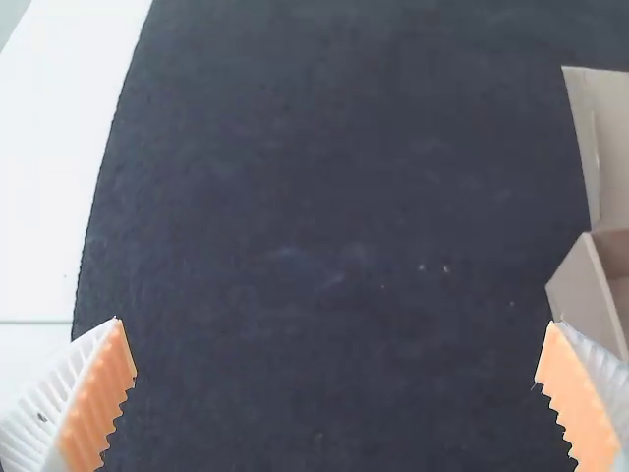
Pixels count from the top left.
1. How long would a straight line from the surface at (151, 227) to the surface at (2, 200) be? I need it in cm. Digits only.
20.1
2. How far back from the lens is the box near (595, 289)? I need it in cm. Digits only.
33.6
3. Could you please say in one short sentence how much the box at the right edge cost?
I'm sorry, but I can't tell the price of the box from the photo.
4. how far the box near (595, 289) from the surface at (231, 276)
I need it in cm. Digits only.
27.5
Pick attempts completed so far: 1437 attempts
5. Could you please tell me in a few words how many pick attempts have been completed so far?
1437 attempts
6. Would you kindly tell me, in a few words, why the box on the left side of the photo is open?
The box is actually on the right.
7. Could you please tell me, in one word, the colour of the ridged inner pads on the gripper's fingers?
Orange
